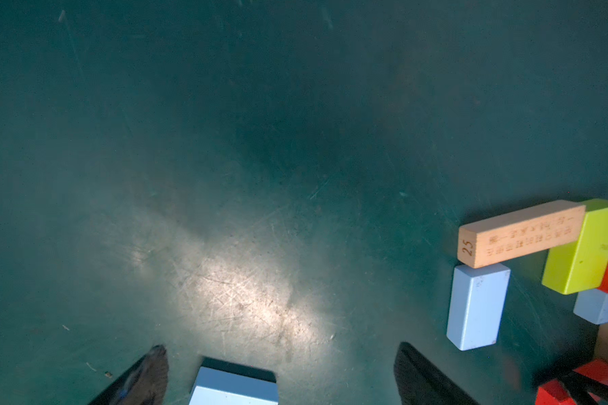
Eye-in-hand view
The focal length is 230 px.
(1) Give the along-axis distance from the fingertip plane to the light blue block at (478,295).
(A) 5 cm
(B) 3 cm
Solution: (A)
(2) Does the end effector have to travel left to line up with the light blue block at (478,295)?
(A) No
(B) Yes
Solution: (A)
